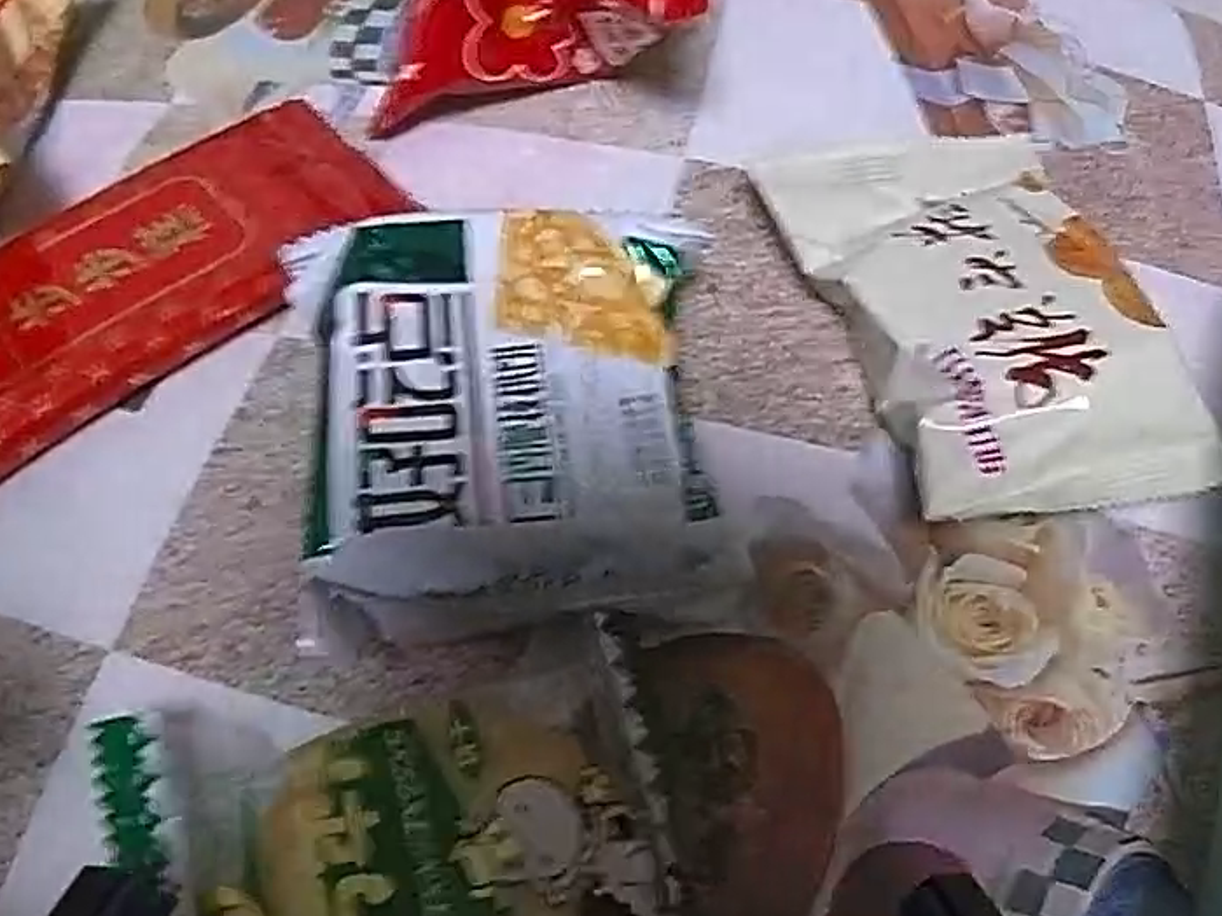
(1) If this photo were turned upside down, which would then appear lower in it: the cream pack @ (1011, 329) or the round cookie pack @ (427, 908)?
A: the cream pack B: the round cookie pack
Solution: A
(2) In which direction, leftward or rightward from the camera, would a sideways sweep of the cream pack @ (1011, 329) bring it into contact with the white-green pack @ (513, 422)?
A: rightward B: leftward
Solution: B
(3) If I put my fingers on the right side of the cream pack @ (1011, 329), from the camera's view, are they between the cream pack @ (1011, 329) and the white-green pack @ (513, 422)?
A: yes B: no
Solution: B
(4) If I add a logo on one half, which half makes it overlap the round cookie pack @ (427, 908), left or right?
A: right B: left
Solution: B
